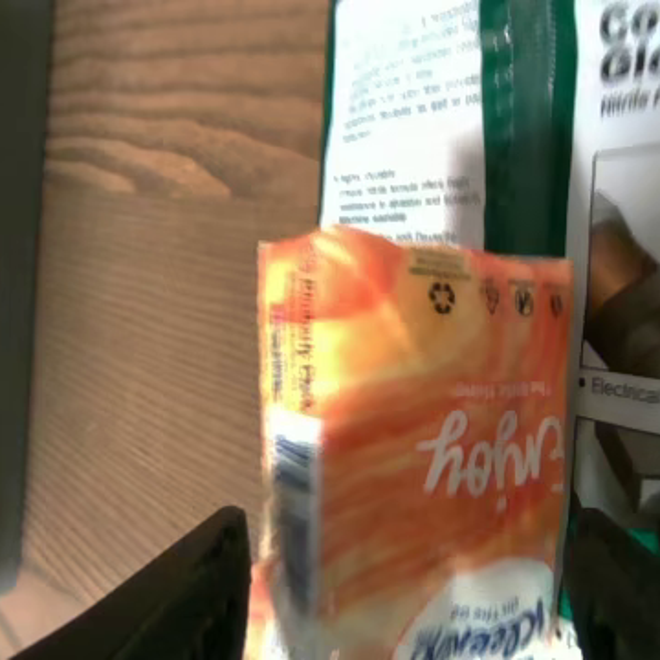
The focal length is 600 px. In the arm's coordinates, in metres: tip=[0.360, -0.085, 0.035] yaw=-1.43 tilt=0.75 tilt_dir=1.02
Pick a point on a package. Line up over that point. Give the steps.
Package: at (417, 332)
Going straight down, the gripper lands at: (396, 541)
Error right in the image ≈ 0.010 m
Error up in the image ≈ 0.034 m
Image right, in the arm's axes = (cos(yaw), sin(yaw)) = (cos(-1.43), sin(-1.43)) = (0.140, -0.990)
Image up, in the arm's axes = (-sin(yaw), cos(yaw)) = (0.990, 0.140)
Move = error right · image right + error up · image up = 0.010 · (0.140, -0.990) + 0.034 · (0.990, 0.140) = (0.035, -0.005) m
Target = tip + move = (0.360, -0.085) + (0.035, -0.005) = (0.395, -0.090) m
Length of the move = √(0.035² + (-0.005)²) = 0.035 m
Lined up to begin with (within 0.02 m)? 0.035 ≥ 0.02, so no
